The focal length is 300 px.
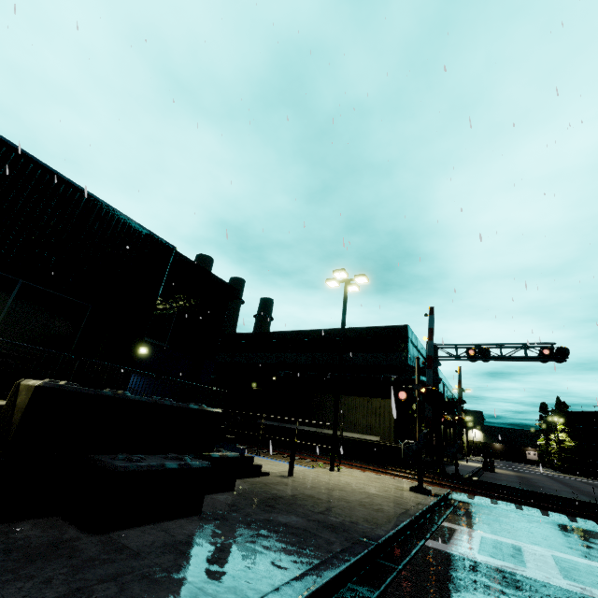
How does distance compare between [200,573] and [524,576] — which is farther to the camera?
[524,576]

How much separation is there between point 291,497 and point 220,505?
2.31 m

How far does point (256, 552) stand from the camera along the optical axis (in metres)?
4.25

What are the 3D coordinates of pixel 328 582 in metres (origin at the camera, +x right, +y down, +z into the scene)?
(0.37, 3.53, 3.73)

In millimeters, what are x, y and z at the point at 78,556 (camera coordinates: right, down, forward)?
(-2564, 3000, 3484)

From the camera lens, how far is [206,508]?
5863 mm

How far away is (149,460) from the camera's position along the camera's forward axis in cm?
520

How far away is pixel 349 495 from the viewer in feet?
29.5

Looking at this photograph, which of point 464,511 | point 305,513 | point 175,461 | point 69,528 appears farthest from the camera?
point 464,511

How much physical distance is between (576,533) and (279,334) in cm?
2590

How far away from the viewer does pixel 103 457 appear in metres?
4.87

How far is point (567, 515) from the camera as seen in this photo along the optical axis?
11078 millimetres

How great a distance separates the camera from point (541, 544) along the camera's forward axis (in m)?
7.79

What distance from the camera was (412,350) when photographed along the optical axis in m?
27.7

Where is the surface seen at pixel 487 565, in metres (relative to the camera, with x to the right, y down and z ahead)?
(3.64, 5.15, 5.77)

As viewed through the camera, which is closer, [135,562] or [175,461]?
[135,562]

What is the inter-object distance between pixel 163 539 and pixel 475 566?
568cm

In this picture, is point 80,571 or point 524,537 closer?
point 80,571

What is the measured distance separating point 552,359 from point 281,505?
21.2 m

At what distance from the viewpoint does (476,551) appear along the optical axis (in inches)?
256

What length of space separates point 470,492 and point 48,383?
15.5m

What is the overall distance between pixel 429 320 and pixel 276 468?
9.42m

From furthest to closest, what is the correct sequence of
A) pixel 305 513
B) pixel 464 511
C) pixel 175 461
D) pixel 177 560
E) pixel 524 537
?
pixel 464 511 > pixel 524 537 > pixel 305 513 > pixel 175 461 > pixel 177 560
